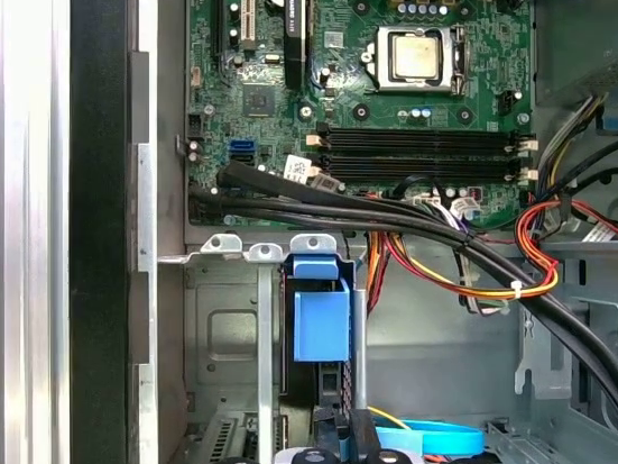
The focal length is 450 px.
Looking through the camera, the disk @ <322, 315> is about 16.6 cm away.
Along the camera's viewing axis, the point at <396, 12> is 31.7 cm out.
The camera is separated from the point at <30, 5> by 32.2 cm.
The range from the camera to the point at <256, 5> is 31.2 cm.
